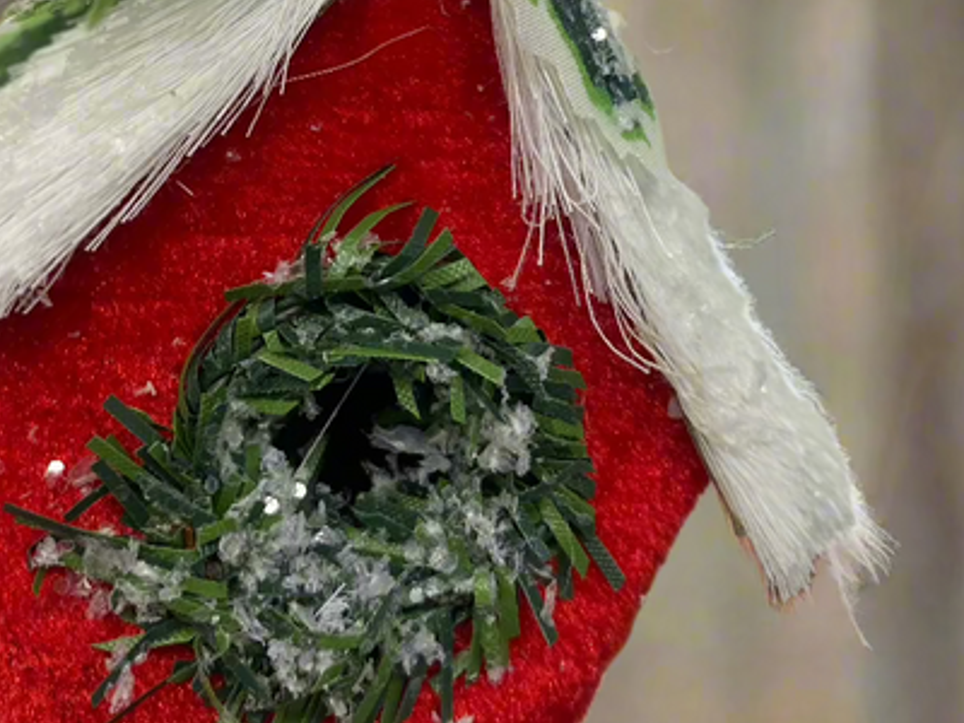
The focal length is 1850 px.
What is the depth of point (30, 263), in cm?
13.5
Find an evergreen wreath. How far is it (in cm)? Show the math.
Location: (338, 497)
Edge pixels: (126, 714), (512, 314)
Span in the image = sqrt((512 - 126)**2 + (714 - 314)**2) = 556 px
True span ~ 4.2 cm
Depth = focal length * true span / span in the image = 1850 * 4.2 / 556 = 14.0 cm
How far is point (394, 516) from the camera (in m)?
0.14
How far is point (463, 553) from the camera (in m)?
0.14
